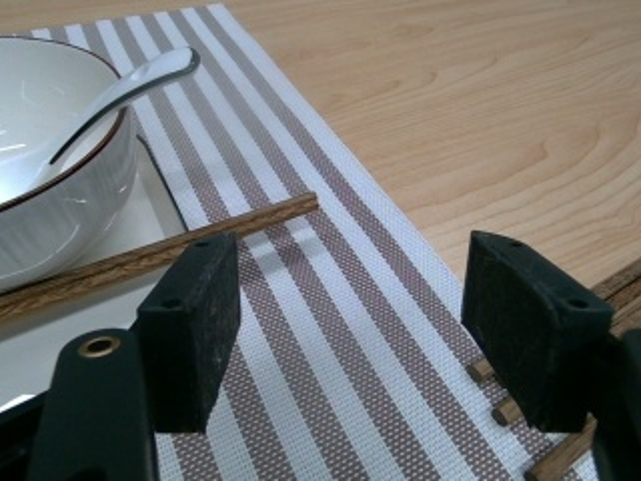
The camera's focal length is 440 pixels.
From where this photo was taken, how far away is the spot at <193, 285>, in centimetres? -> 7.5 cm
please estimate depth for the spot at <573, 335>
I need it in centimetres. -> 7.0 cm
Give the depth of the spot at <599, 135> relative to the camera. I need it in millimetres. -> 293 mm
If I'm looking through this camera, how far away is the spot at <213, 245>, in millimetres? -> 92 mm
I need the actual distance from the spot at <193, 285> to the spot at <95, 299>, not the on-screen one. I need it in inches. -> 5.1 in
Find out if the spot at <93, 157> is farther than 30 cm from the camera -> no
